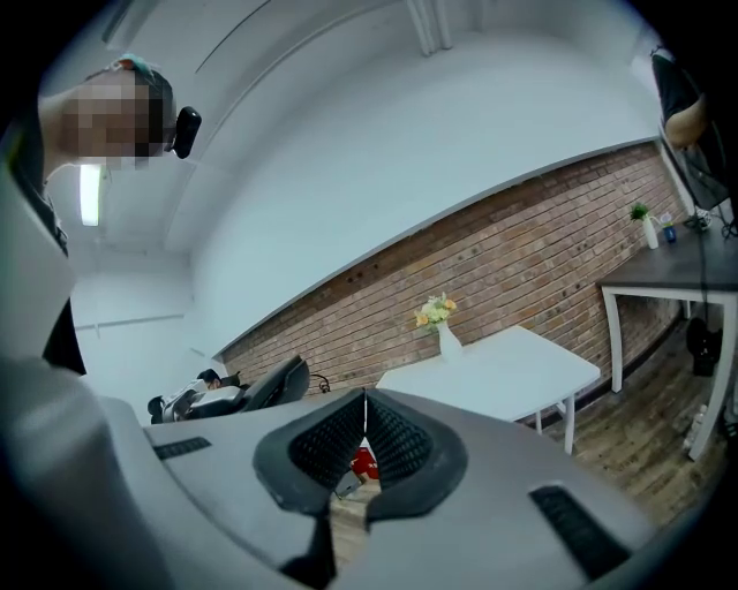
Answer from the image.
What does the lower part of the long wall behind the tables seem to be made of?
It seems to be made of brick.
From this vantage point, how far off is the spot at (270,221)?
The distance from the camera to the spot at (270,221) is 114.0 centimeters.
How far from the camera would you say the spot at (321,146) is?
The spot at (321,146) appears at a camera distance of 94.2 centimeters.
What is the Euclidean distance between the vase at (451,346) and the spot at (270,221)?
The real-world distance between the vase at (451,346) and the spot at (270,221) is approximately 142.4 centimeters.
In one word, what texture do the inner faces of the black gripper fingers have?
Ridged
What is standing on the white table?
A white vase of flowers
